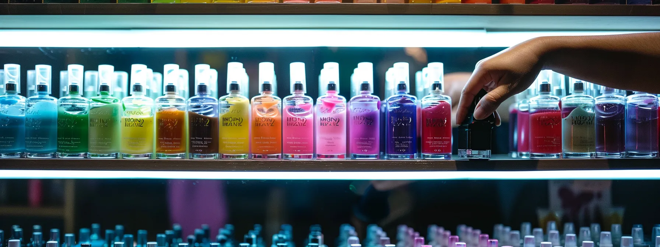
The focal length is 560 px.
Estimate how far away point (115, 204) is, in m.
0.884
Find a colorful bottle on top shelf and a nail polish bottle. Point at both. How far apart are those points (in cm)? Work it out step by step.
Colorful bottle on top shelf: pixel (298, 117), depth ≈ 70.0 cm
Nail polish bottle: pixel (364, 118), depth ≈ 70.1 cm
Gap in the image plane ≈ 8.3 cm
Depth gap = 70.1 − 70.0 = 0.1 cm
Distance = √(gap in the image plane² + depth gap²) = √(8.3² + 0.1²) = 8.3 cm
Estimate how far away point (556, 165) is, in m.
0.669
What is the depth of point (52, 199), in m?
0.886
